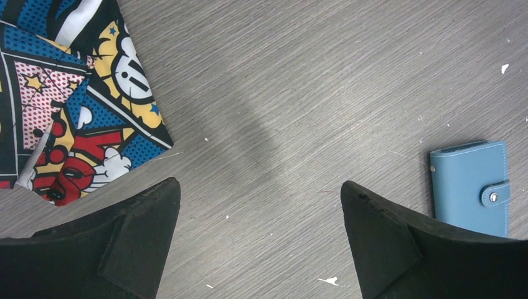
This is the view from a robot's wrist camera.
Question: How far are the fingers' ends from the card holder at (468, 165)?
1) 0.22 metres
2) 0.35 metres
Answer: 1) 0.22 metres

